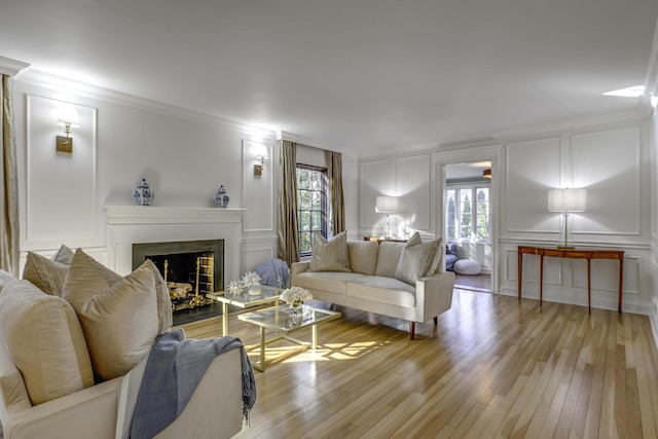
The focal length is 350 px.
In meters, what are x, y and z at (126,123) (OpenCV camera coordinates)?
(-2.23, -1.05, 3.90)

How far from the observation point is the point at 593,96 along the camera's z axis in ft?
12.5

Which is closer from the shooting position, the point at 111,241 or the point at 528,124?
the point at 111,241

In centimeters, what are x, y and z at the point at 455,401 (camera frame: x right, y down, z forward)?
(82, 118, 229)

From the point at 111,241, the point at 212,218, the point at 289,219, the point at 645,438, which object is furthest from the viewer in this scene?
the point at 289,219

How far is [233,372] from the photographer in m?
1.54

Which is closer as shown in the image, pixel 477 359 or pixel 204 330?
pixel 477 359

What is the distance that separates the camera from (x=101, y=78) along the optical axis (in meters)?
3.40

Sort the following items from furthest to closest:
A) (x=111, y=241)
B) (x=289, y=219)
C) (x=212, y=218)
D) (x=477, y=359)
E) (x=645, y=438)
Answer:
(x=289, y=219) → (x=212, y=218) → (x=111, y=241) → (x=477, y=359) → (x=645, y=438)

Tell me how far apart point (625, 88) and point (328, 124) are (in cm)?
336

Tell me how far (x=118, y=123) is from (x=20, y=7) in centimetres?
167

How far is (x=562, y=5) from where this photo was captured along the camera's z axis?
2205mm

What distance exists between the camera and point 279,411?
2174 mm

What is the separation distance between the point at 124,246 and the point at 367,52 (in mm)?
3095

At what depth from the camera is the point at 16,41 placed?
8.80ft

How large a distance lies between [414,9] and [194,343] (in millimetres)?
2294

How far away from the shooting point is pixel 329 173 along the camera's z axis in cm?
648

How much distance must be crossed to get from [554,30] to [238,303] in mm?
3258

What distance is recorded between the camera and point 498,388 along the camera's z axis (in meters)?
2.47

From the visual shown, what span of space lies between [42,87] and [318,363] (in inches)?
140

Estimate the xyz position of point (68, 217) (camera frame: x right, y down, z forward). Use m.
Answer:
(-2.54, -0.02, 3.45)

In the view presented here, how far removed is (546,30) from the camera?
2490mm

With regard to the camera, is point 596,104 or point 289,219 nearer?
point 596,104
